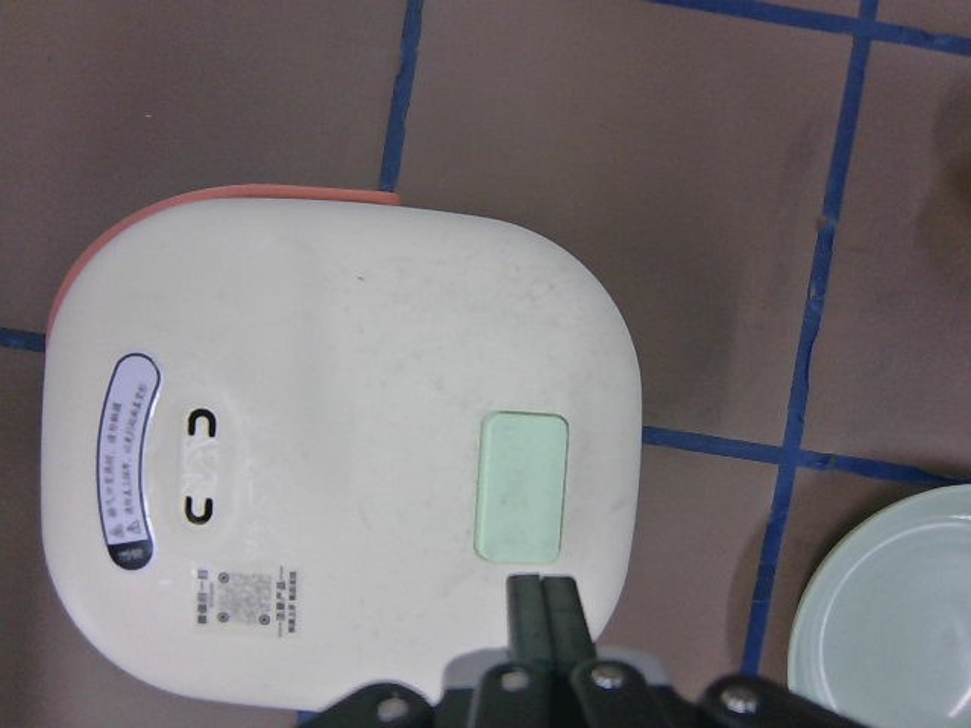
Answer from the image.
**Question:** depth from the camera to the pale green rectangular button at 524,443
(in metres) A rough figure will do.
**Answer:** Around 0.20 metres.

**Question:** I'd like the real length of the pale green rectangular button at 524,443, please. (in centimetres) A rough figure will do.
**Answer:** 4 centimetres, roughly.

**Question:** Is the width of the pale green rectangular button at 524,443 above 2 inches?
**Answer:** nope

